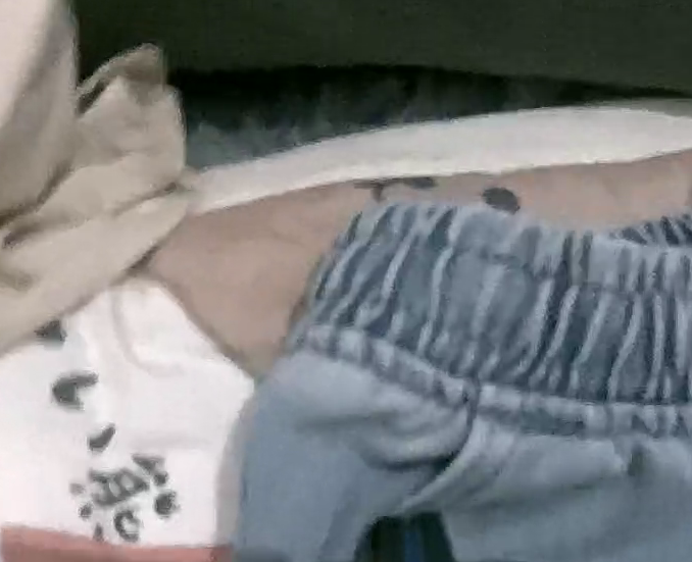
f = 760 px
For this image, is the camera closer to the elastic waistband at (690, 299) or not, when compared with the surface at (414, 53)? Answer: Yes.
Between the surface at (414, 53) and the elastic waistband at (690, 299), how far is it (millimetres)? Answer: 97 millimetres.
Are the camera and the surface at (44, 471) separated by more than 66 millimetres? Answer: Yes.
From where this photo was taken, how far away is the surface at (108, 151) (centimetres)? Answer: 18.5 centimetres.
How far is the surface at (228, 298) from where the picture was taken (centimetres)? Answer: 18.8 centimetres.
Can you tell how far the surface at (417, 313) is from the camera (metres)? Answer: 0.147 metres.
